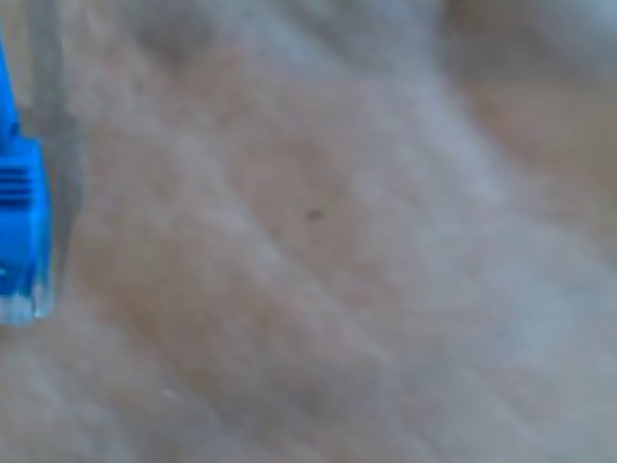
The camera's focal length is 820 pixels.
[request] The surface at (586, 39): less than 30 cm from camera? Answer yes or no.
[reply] yes
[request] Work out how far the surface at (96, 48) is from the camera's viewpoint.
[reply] Maybe 16.0 cm.
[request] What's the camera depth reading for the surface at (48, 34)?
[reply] It's roughly 15.9 cm from the lens.
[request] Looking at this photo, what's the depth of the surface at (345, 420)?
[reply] Estimated at 18.1 cm.
